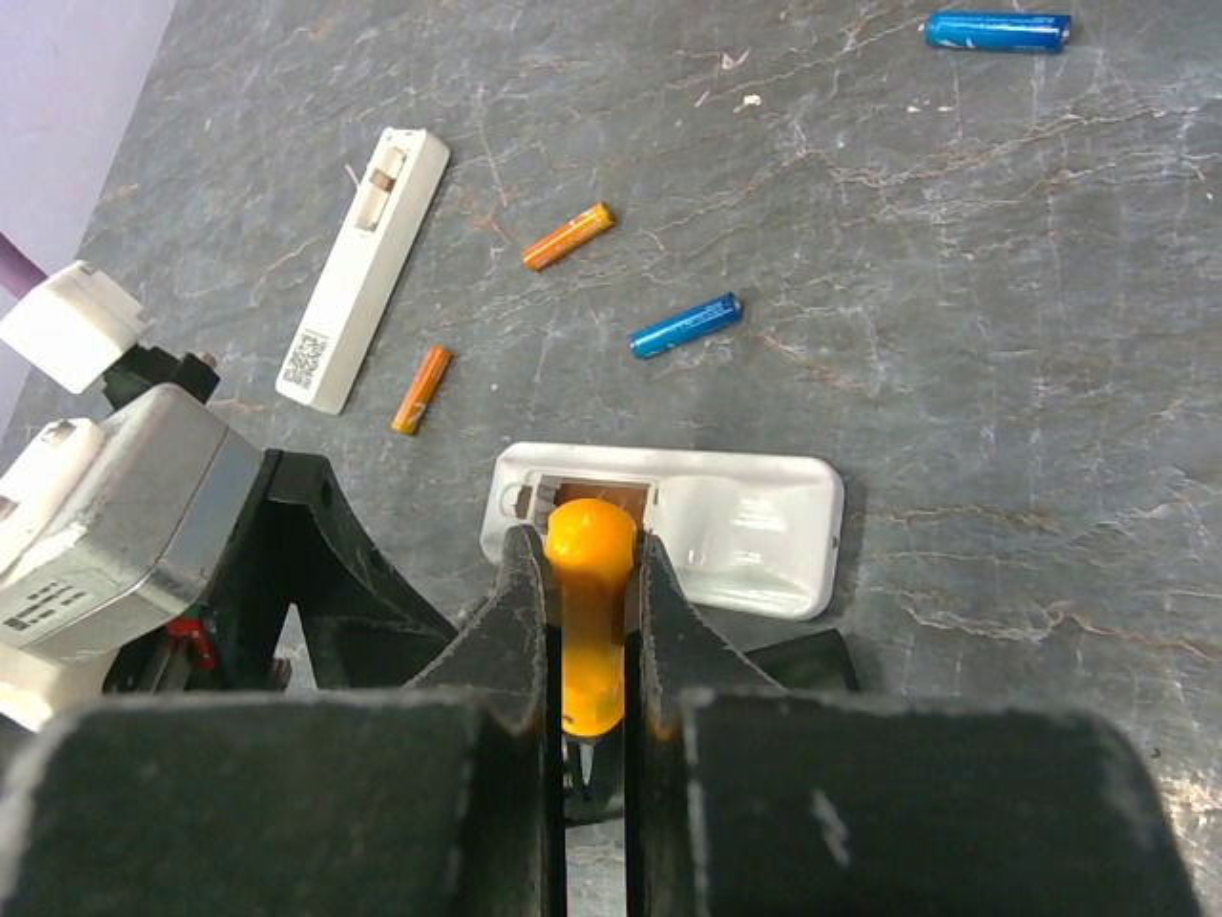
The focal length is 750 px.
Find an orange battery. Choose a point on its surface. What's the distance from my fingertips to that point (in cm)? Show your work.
Where the fingertips would meet: at (596, 551), depth ≈ 14.9 cm
Orange battery: at (596, 220), depth ≈ 30.6 cm
Ahead = object depth - fingertip depth = 30.6 - 14.9 = 15.7 cm
Right of the fingertips ≈ -0.2 cm
Down from the fingertips ≈ -11.6 cm
Total distance = sqrt(ahead^2 + right^2 + down^2) = sqrt(15.7^2 + (-0.2)^2 + (-11.6)^2) = 19.5 cm
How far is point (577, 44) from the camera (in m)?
0.353
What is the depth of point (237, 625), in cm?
18.6
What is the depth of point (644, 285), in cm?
29.5
